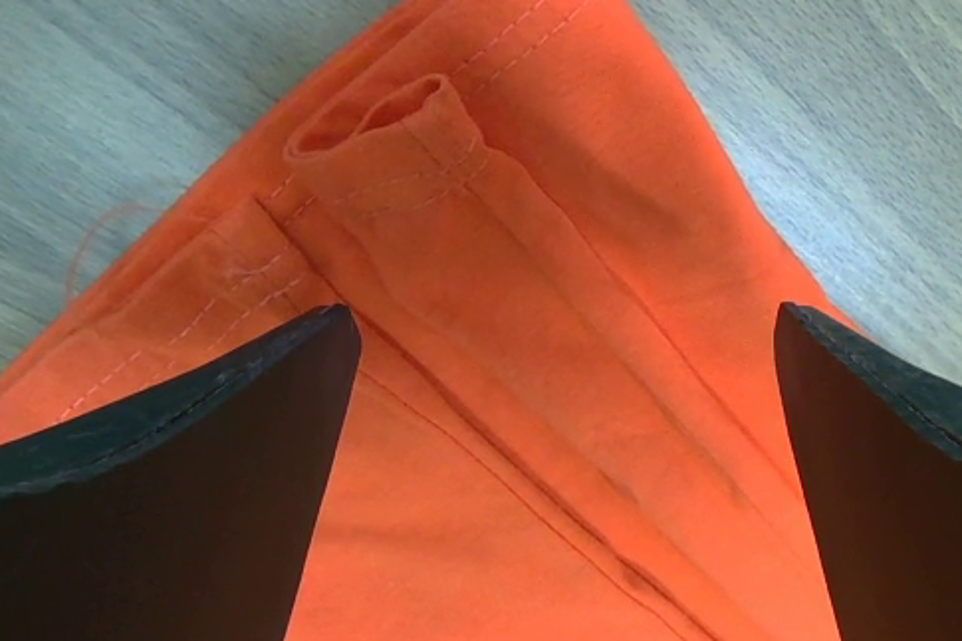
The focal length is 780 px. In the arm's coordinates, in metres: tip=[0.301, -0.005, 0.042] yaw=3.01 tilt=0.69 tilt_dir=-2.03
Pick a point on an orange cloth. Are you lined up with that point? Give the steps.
Orange cloth: pixel (564, 518)
Where the gripper would land, going straight down: (539, 284)
Error right in the image ≈ 0.007 m
Error up in the image ≈ -0.065 m
Image right, in the arm's axes = (cos(yaw), sin(yaw)) = (cos(3.01), sin(3.01)) = (-0.991, 0.131)
Image up, in the arm's axes = (-sin(yaw), cos(yaw)) = (-0.131, -0.991)
Move = error right · image right + error up · image up = 0.007 · (-0.991, 0.131) + (-0.065) · (-0.131, -0.991) = (0.002, 0.065) m
Target = tip + move = (0.301, -0.005) + (0.002, 0.065) = (0.303, 0.060) m
Length of the move = √(0.002² + 0.065²) = 0.065 m
Lined up (within 0.02 m)? 0.065 ≥ 0.02, so no
